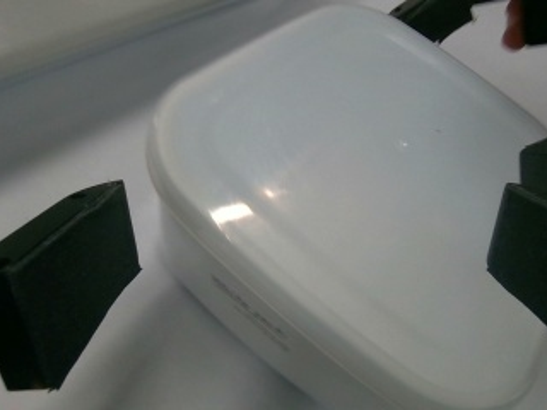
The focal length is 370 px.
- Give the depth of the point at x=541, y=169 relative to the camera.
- 9.8 cm
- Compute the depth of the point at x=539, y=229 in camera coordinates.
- 7.0 cm
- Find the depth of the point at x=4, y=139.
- 15.1 cm
